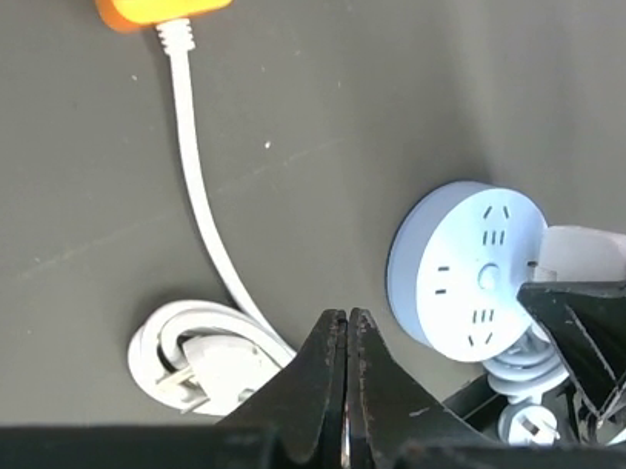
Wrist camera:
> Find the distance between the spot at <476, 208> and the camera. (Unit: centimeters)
31.7cm.
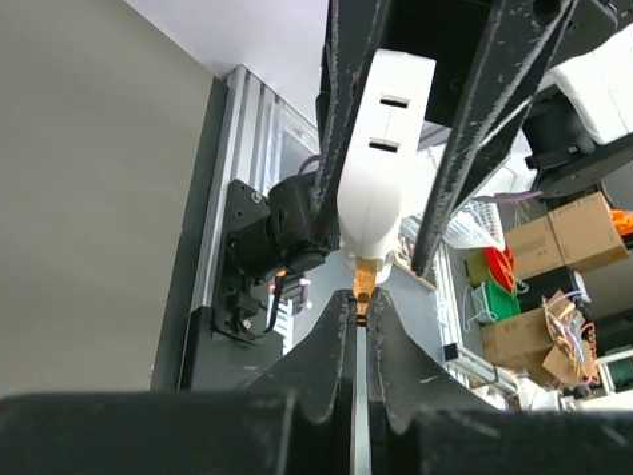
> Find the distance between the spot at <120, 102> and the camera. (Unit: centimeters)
56.1cm.
